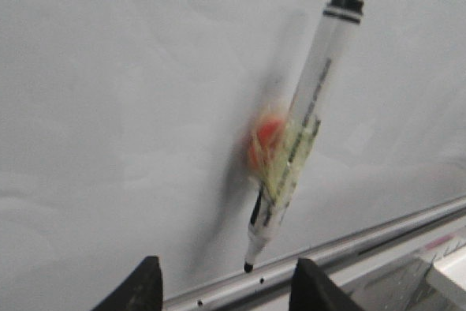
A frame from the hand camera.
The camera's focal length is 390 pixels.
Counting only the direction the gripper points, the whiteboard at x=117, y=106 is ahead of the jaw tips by 3.6cm.
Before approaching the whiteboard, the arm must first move 3.7cm to the left and 4.7cm up.
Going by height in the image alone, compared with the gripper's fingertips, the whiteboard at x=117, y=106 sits higher.
